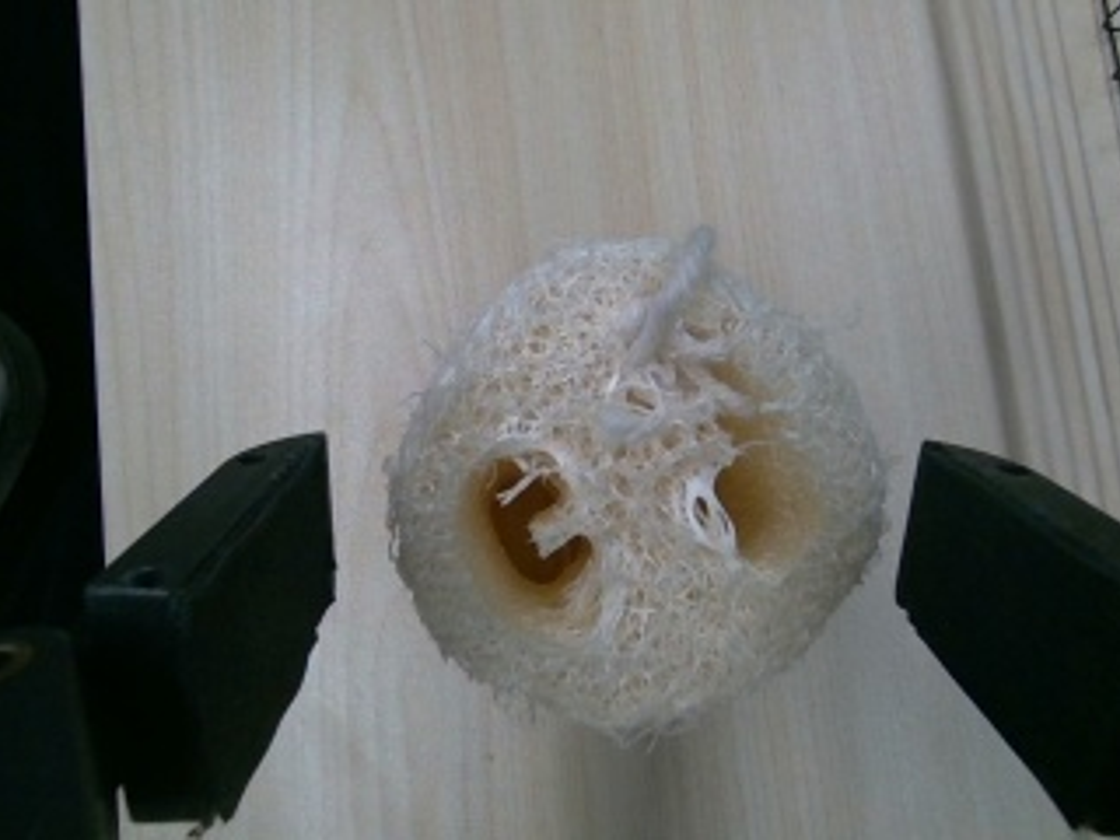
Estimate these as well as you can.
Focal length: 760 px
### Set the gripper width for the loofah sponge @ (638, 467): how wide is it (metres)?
roughly 0.059 m

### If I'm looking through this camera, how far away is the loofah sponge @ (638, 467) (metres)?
Close to 0.093 m.

